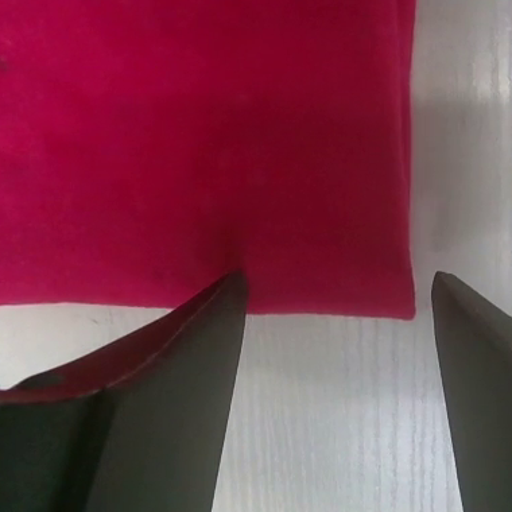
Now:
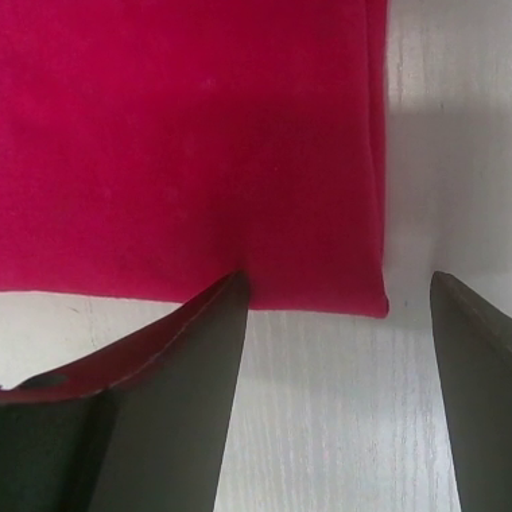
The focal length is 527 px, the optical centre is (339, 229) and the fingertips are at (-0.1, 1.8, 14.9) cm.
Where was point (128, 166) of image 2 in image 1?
[159, 176]
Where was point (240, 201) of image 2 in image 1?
[270, 208]
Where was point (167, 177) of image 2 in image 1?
[199, 186]
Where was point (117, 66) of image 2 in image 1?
[151, 78]
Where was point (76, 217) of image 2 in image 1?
[106, 228]
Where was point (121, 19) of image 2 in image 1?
[157, 34]
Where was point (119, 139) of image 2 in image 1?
[150, 149]
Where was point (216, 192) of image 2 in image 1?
[246, 199]
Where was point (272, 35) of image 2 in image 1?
[302, 47]
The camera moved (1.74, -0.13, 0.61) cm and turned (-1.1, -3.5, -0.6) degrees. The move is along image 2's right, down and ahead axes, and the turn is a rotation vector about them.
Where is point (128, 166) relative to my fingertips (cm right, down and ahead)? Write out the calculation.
Same point in image 1: (159, 176)
Lens distortion: small
Without the rotation = (159, 176) rotated by (1.1, 3.5, 0.6) degrees = (195, 165)
Disparity in x = 195 − 128 = 67 px
Pixels from centre = 195 − 339 = -144 px
Depth = (focal length × move right − pixels from centre × move ahead) ÷ disparity = (527 × 1.74 − (-144) × 0.61) ÷ 67 = (916.98 − (-87.84)) ÷ 67 = 1004.82 ÷ 67 = 15.0 cm
Right of the camera = (x − centre x) × depth ÷ focal length = (128 − 339) × 15.0 ÷ 527 = -6.0 cm
Down from the camera = (y − centre y) × depth ÷ focal length = (166 − 229) × 15.0 ÷ 527 = -1.8 cm
Offset = (right, down, depth) − fingertips = (-6.0, -1.8, 15.0) − (-0.1, 1.8, 14.9) = (-5.9, -3.6, 0.1) cm
Between the fingers? no
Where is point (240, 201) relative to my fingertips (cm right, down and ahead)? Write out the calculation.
Same point in image 1: (270, 208)
Lens distortion: small
Without the rotation = (270, 208) rotated by (1.1, 3.5, 0.6) degrees = (303, 197)
Disparity in x = 303 − 240 = 63 px
Pixels from centre = 303 − 339 = -36 px
Depth = (focal length × move right − pixels from centre × move ahead) ÷ disparity = (527 × 1.74 − (-36) × 0.61) ÷ 63 = (916.98 − (-21.96)) ÷ 63 = 938.94 ÷ 63 = 14.9 cm
Right of the camera = (x − centre x) × depth ÷ focal length = (240 − 339) × 14.9 ÷ 527 = -2.8 cm
Down from the camera = (y − centre y) × depth ÷ focal length = (201 − 229) × 14.9 ÷ 527 = -0.8 cm
Offset = (right, down, depth) − fingertips = (-2.8, -0.8, 14.9) − (-0.1, 1.8, 14.9) = (-2.7, -2.6, 0.0) cm
Between the fingers? no
